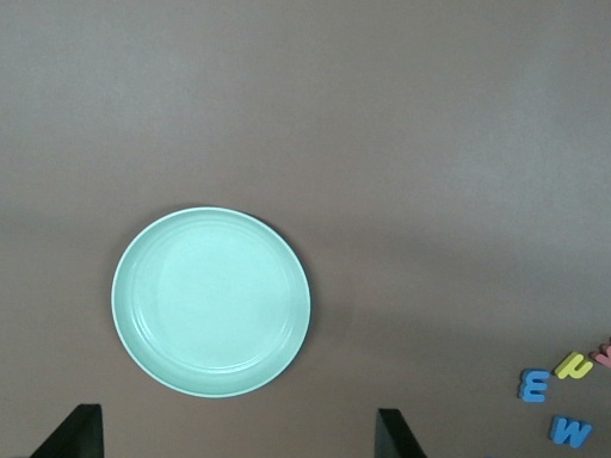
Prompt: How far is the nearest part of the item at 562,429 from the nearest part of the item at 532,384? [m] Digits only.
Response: 0.029

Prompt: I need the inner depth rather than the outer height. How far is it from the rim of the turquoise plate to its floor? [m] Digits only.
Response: 0.022

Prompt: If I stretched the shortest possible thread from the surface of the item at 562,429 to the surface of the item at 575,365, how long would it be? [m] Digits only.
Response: 0.048

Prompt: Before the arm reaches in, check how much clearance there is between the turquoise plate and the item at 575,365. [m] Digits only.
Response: 0.278

